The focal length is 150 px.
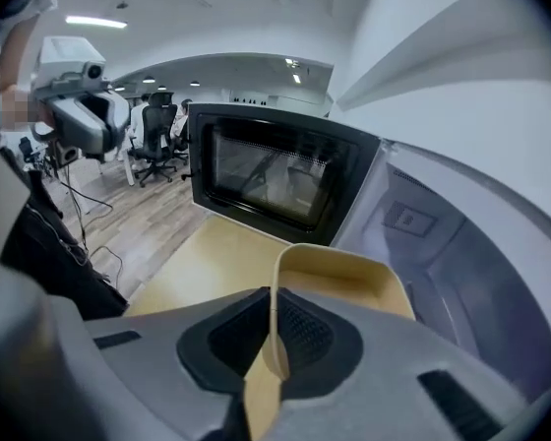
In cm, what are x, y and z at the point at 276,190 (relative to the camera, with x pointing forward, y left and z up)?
(28.9, -0.3, 5.9)

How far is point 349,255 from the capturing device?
14.6 centimetres

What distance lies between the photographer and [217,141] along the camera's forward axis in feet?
0.87

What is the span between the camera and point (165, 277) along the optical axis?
0.21m

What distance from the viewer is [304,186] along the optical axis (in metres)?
0.27

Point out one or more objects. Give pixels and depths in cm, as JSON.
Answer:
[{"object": "door", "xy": [273, 178], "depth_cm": 27.7}, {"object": "container", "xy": [345, 277], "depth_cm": 15.6}]

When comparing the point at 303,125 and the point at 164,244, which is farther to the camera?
the point at 164,244

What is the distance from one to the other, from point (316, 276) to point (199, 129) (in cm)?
33.0

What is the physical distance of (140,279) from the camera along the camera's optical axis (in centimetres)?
78.4

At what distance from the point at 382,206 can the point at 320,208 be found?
0.365 feet

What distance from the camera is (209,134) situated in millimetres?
257

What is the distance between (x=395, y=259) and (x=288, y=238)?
239 mm

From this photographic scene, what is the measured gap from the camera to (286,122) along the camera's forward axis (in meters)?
0.20

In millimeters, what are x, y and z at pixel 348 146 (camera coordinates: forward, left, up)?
(192, -108, 109)

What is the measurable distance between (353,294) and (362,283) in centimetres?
1.8

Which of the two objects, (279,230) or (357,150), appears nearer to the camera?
(357,150)

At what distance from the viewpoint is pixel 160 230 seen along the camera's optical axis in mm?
1145

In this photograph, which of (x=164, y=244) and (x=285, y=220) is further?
(x=164, y=244)
